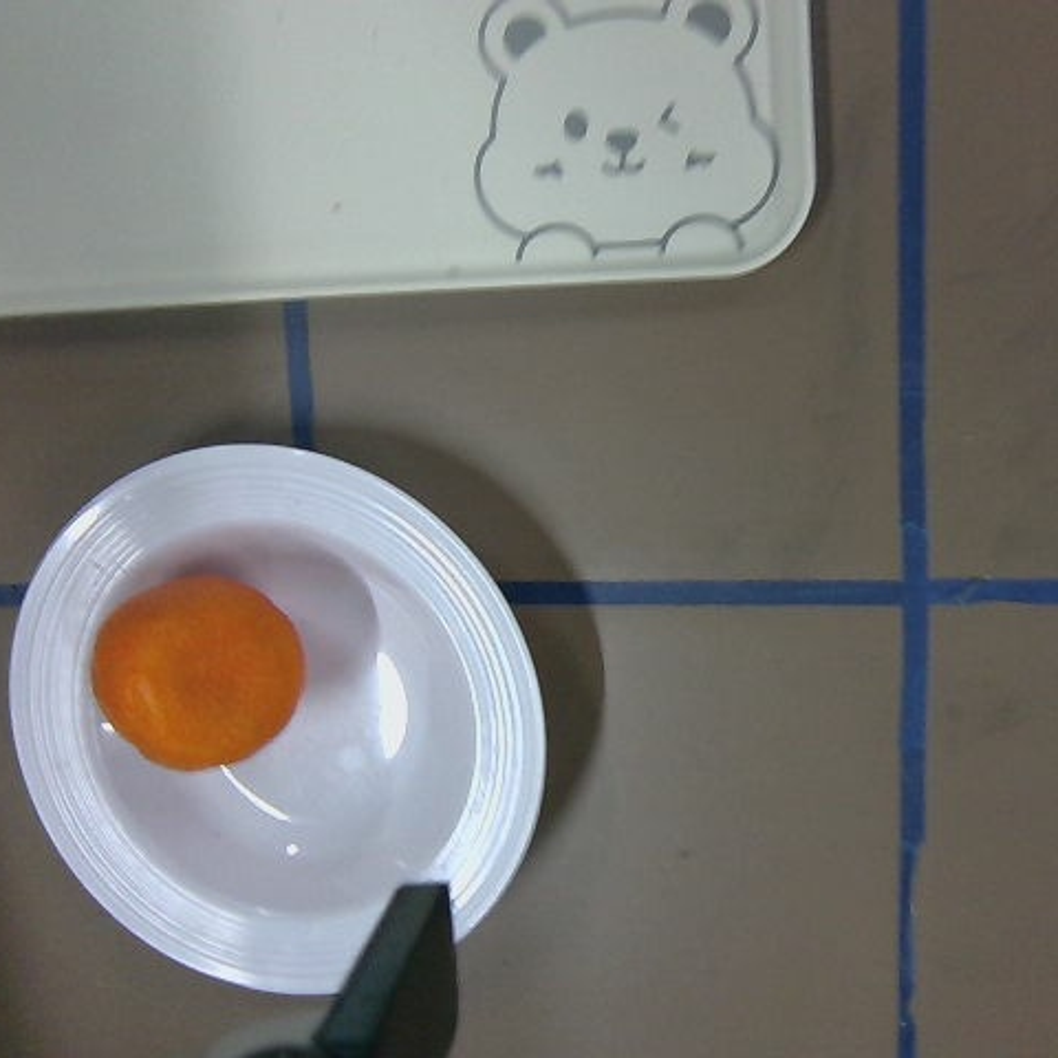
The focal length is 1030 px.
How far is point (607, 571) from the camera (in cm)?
41.1
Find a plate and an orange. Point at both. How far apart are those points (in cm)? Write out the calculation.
Plate: pixel (254, 869), depth ~ 42.9 cm
Orange: pixel (197, 662), depth ~ 36.4 cm
Difference across the image ~ 9.6 cm
Depth difference = 42.9 - 36.4 = 6.5 cm
Straight-line distance = sqrt(difference across the image**2 + depth difference**2) = sqrt(9.6**2 + 6.5**2) = 11.6 cm
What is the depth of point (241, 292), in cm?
40.8
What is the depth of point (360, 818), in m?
0.431
